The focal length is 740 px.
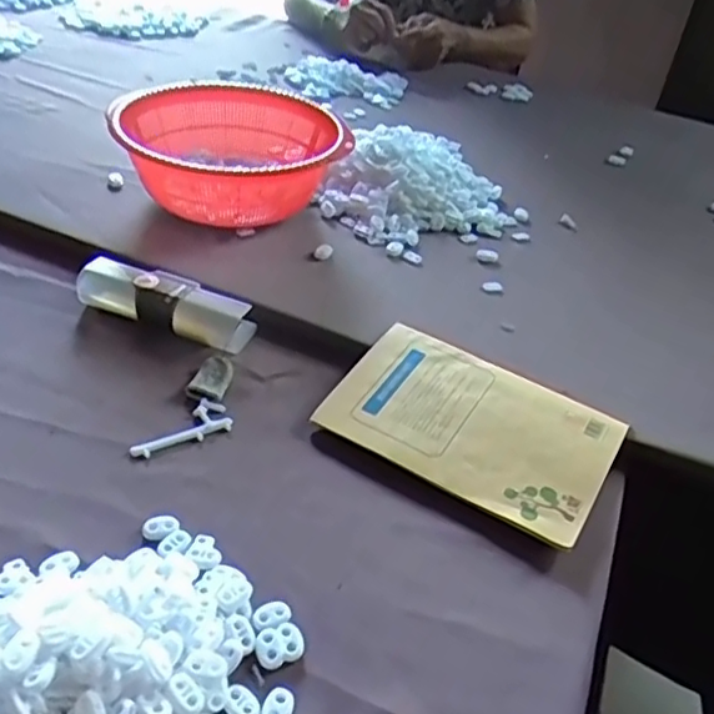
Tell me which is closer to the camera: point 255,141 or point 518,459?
point 518,459

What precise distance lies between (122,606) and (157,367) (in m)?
0.248

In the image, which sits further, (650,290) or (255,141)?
(255,141)

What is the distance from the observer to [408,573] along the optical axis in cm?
47.9

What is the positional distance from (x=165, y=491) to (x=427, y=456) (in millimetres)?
188

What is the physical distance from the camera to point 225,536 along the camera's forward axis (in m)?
0.480

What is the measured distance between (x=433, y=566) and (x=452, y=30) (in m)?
1.150

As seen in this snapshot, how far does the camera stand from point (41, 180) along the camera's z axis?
0.832 m

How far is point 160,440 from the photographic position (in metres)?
0.538

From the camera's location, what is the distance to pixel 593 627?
1.510ft

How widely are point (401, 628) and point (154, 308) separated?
349 mm

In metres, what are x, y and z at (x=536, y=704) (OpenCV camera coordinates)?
(0.100, 0.195, 0.414)

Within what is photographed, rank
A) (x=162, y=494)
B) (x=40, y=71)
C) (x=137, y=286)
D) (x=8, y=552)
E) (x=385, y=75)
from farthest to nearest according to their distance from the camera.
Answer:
(x=385, y=75), (x=40, y=71), (x=137, y=286), (x=162, y=494), (x=8, y=552)

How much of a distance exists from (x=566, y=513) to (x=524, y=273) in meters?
0.299

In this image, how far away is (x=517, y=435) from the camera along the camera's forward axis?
1.863 ft

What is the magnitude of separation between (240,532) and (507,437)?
215 millimetres

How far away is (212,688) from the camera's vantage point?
38.3 centimetres

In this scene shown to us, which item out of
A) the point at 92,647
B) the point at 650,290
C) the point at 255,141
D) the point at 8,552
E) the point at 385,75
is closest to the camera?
the point at 92,647

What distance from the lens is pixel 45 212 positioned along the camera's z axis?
30.30 inches

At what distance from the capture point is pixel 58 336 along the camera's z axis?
628mm

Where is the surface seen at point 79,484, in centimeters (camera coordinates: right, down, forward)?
(-19.0, 8.7, 50.4)

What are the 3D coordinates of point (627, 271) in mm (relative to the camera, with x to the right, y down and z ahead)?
(268, -85, 734)
